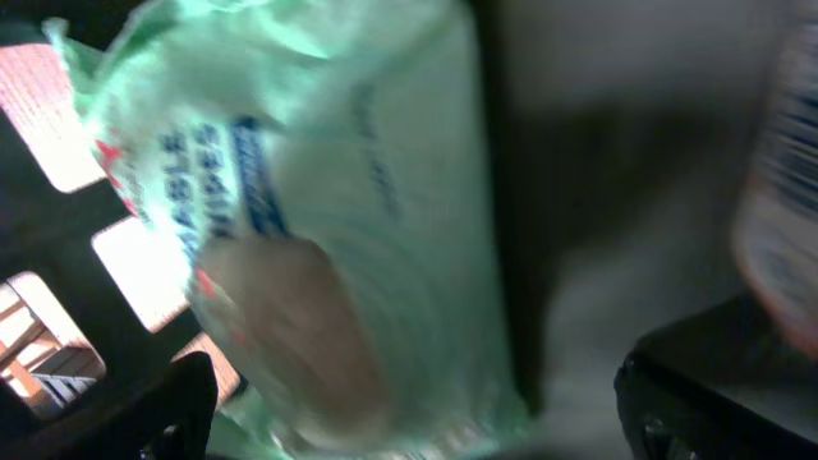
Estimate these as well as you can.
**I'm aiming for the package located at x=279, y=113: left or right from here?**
left

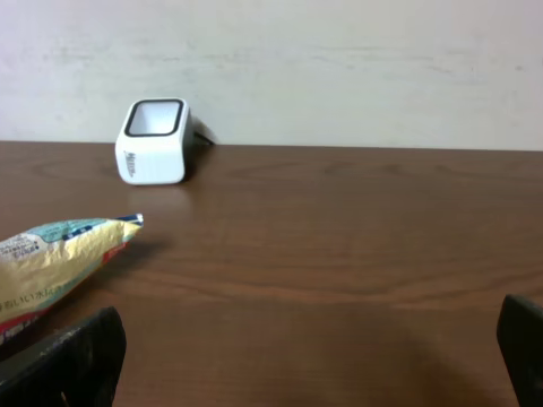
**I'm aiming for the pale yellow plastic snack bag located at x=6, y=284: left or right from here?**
left

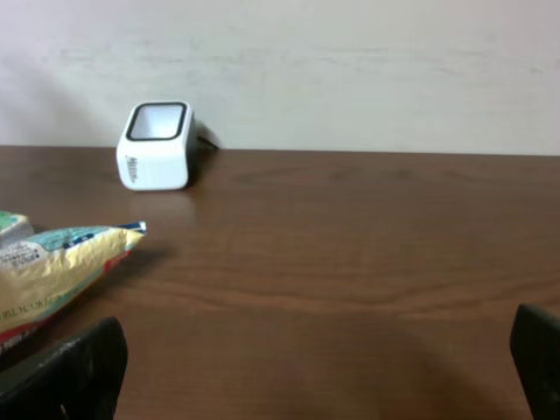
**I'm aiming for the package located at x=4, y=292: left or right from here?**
left

